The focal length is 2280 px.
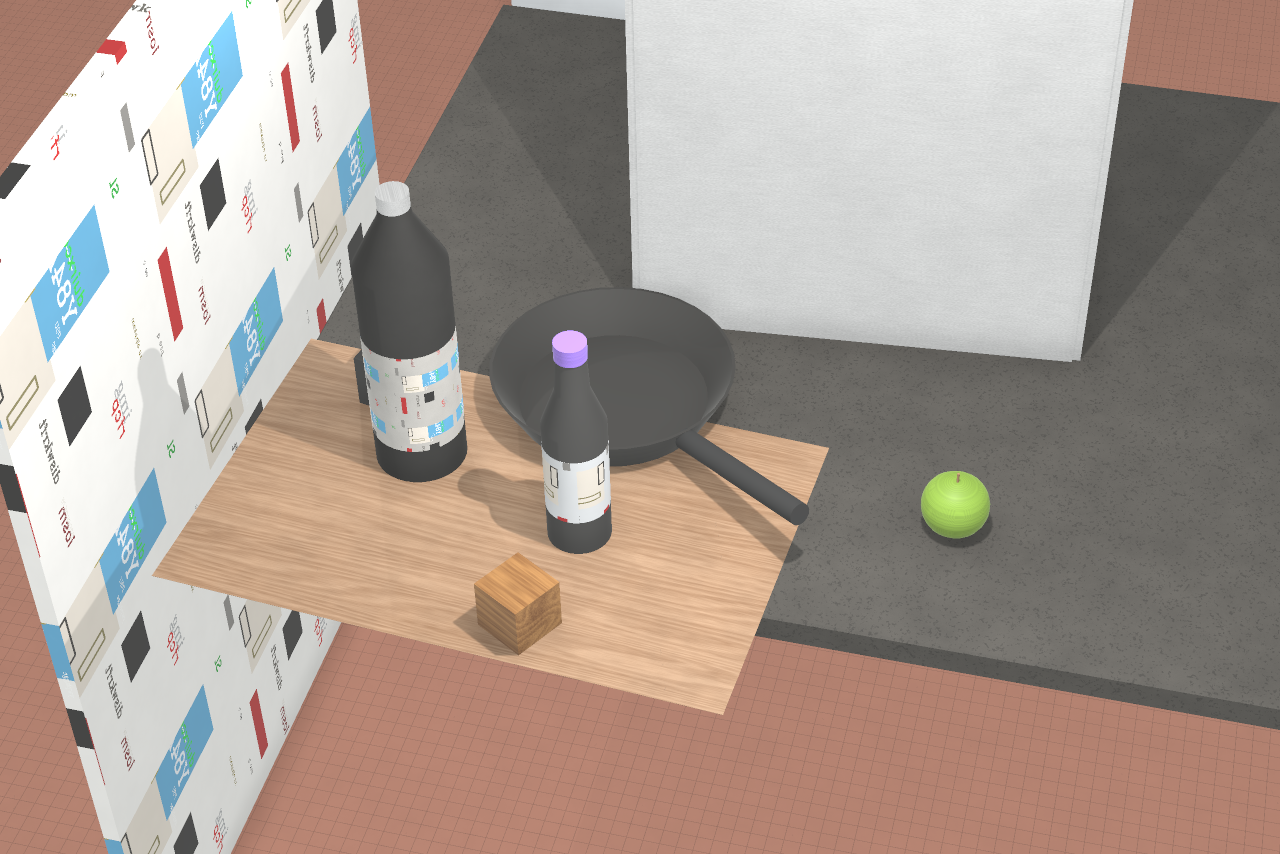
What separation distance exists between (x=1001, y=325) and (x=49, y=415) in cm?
93.5

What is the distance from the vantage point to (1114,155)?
2.53 m

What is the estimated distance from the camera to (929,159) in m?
2.14

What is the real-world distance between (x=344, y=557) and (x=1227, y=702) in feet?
2.62

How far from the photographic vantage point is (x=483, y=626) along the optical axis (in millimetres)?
2027

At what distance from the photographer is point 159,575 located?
208.6 cm

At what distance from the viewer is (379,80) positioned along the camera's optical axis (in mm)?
4160

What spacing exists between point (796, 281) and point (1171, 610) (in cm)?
50.2

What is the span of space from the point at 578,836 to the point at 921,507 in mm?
984

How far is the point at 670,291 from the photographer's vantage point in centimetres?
230.4

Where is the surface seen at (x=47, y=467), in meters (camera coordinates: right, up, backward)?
(-0.576, -0.039, -2.216)

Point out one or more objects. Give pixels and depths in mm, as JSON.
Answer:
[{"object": "block", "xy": [518, 603], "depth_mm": 1979}]

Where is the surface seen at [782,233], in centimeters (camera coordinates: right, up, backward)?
(13.9, 18.9, -223.0)

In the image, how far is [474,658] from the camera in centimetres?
312.6

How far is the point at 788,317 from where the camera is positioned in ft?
7.55

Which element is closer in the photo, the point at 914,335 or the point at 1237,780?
the point at 914,335

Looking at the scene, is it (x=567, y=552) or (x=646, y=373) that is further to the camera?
(x=646, y=373)

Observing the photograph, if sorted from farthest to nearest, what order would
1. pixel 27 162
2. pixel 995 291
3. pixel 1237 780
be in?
pixel 1237 780
pixel 995 291
pixel 27 162
